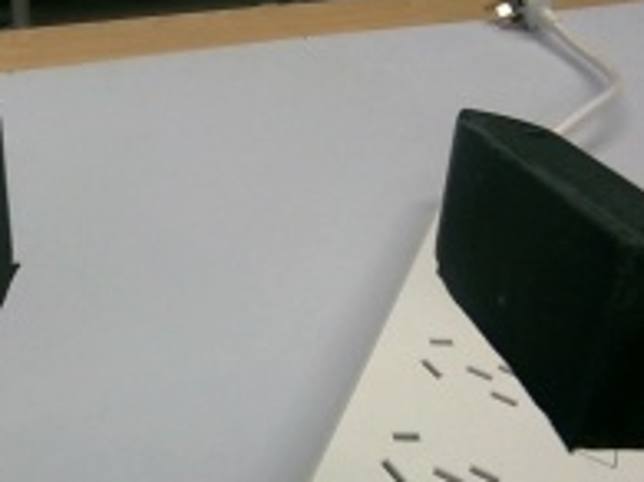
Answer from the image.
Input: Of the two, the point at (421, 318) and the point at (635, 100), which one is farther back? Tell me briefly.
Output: the point at (635, 100)
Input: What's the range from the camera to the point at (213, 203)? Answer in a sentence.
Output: Its depth is about 0.343 meters.
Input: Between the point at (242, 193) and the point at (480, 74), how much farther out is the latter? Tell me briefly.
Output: 0.148 meters more distance.
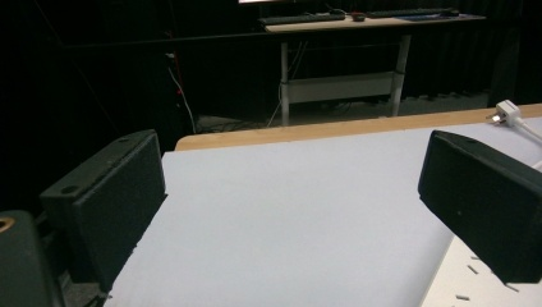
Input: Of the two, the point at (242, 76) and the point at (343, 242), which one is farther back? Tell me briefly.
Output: the point at (242, 76)
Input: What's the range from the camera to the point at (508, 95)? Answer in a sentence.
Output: Its depth is about 1.264 meters.
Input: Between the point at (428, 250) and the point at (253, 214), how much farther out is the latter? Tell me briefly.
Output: 0.055 meters more distance.
